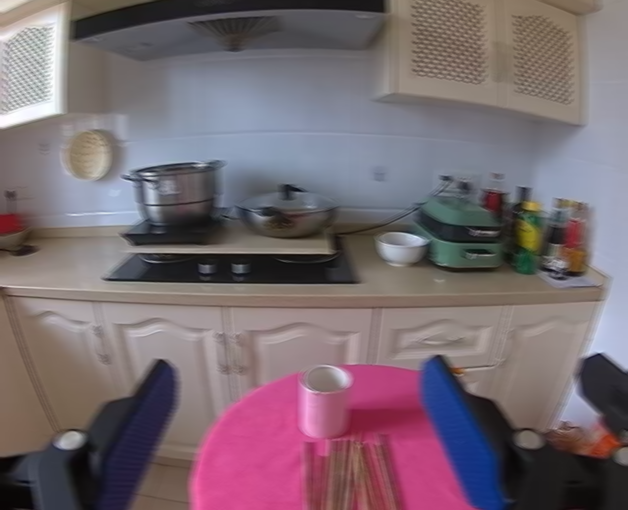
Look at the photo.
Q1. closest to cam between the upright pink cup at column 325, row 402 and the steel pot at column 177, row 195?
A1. The upright pink cup.

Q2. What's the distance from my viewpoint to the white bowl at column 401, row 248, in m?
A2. About 1.131 metres.

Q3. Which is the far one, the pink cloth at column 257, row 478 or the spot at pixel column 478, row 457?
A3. The pink cloth at column 257, row 478.

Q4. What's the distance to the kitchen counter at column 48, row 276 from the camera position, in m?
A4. About 1.048 metres.

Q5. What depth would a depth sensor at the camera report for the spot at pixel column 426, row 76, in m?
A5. About 1.046 metres.

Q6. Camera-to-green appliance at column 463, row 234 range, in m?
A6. About 1.083 metres.

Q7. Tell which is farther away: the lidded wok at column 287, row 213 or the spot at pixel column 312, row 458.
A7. The lidded wok at column 287, row 213.

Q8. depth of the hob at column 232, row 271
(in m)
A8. About 1.121 metres.

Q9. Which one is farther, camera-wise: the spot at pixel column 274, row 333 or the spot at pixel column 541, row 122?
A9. The spot at pixel column 541, row 122.

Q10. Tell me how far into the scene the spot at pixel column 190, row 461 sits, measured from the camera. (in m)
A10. About 1.221 metres.

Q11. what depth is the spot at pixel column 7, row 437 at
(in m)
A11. About 0.881 metres.

